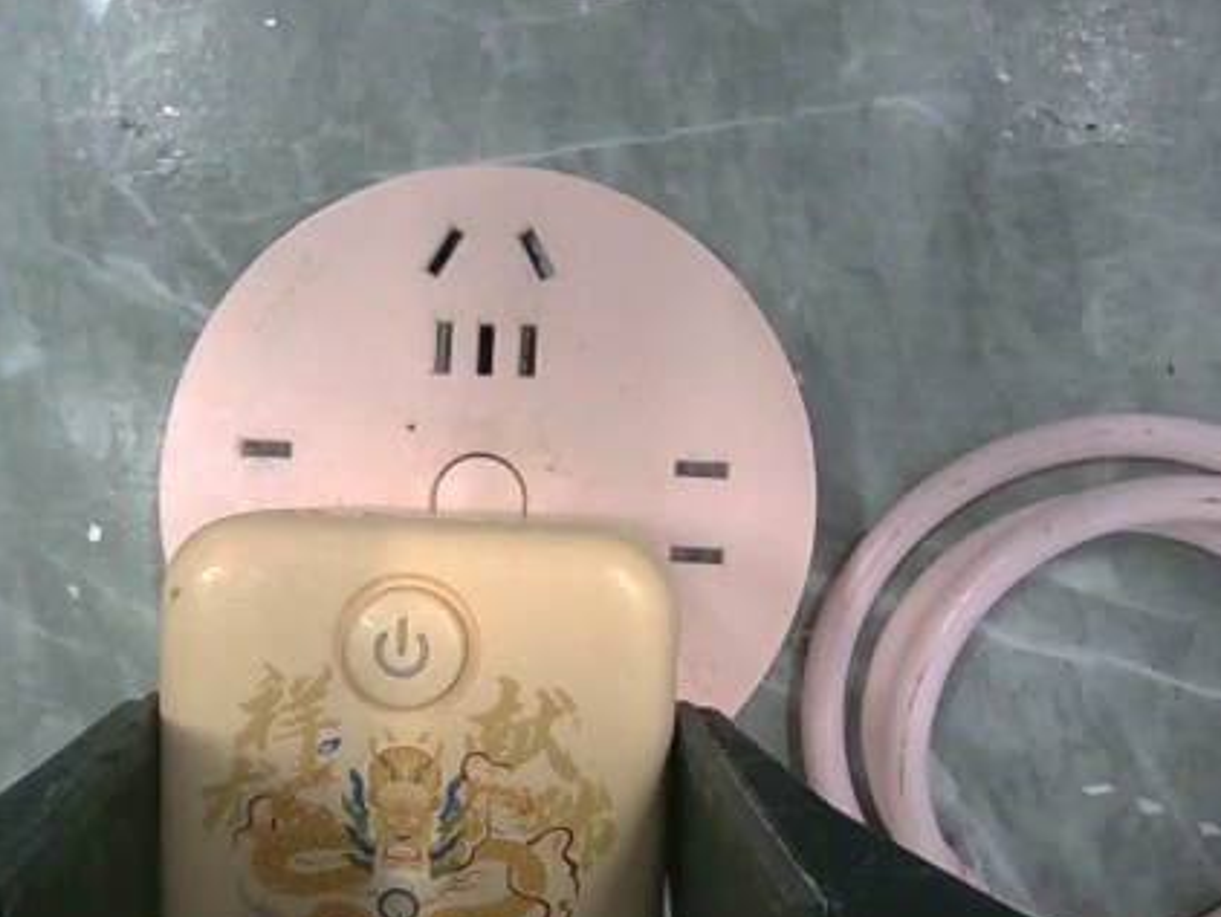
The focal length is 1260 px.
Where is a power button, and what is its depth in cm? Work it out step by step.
Position in the image: (409, 643)
Edge pixels: (342, 646), (467, 646)
Size in pixels = 467 - 342 = 125 px
Real size ~ 1.3 cm
Distance from the camera = focal length * real size / size in pixels = 1260 * 1.3 / 125 = 13.1 cm
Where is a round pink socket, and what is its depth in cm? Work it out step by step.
Position in the image: (487, 354)
Edge pixels: (208, 319), (815, 490)
Size in pixels = sqrt((815 - 208)**2 + (490 - 319)**2) = 631 px
Real size ~ 9.5 cm
Distance from the camera = focal length * real size / size in pixels = 1260 * 9.5 / 631 = 19.0 cm
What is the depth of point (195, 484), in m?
0.20
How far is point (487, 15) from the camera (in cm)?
21.4
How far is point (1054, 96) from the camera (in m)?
0.20
